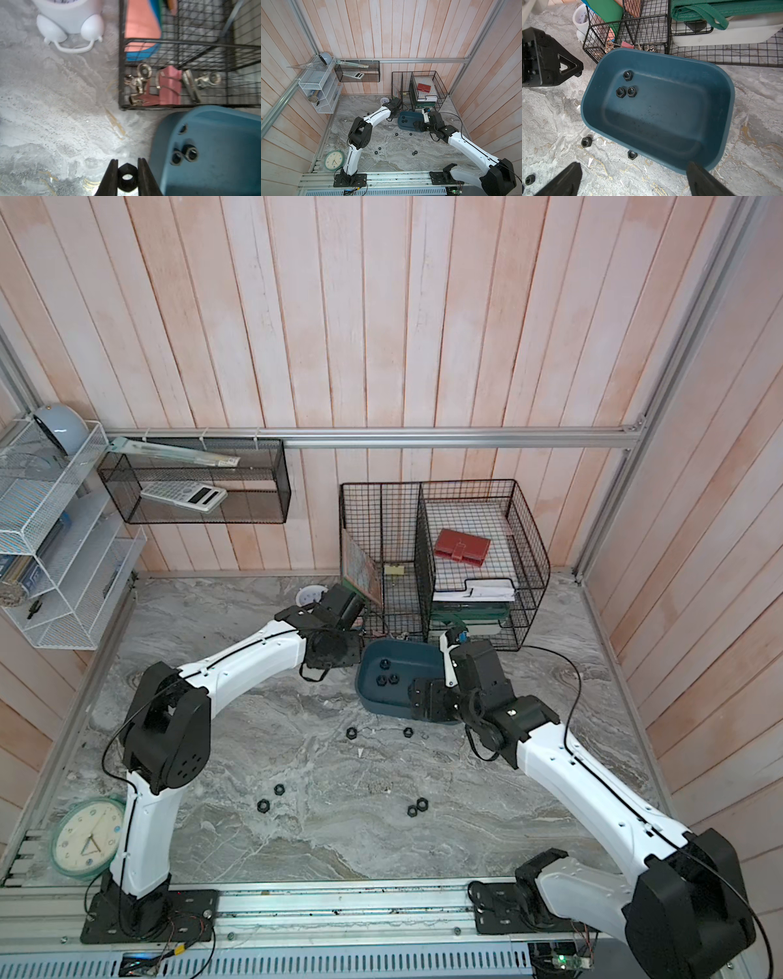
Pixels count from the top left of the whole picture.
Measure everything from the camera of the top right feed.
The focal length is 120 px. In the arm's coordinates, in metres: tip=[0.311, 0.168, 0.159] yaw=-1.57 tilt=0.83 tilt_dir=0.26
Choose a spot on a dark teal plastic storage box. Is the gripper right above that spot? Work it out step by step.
Dark teal plastic storage box: at (673, 116)
Spot straight below the gripper: (651, 158)
Offset right in the image: about 0.039 m
Offset up in the image: about 0.070 m
Image right, in the arm's axes = (cos(yaw), sin(yaw)) = (cos(-1.57), sin(-1.57)) = (0.001, -1.000)
Image up, in the arm's axes = (-sin(yaw), cos(yaw)) = (1.000, 0.001)
Move = offset right * image right + offset up * image up = 0.039 * (0.001, -1.000) + 0.070 * (1.000, 0.001) = (0.070, -0.039) m
Target = tip + move = (0.311, 0.168) + (0.070, -0.039) = (0.381, 0.129) m
Length of the move = sqrt(0.070^2 + (-0.039)^2) = 0.080 m
Lined up (within 0.02 m)? 0.080 >= 0.02, so no
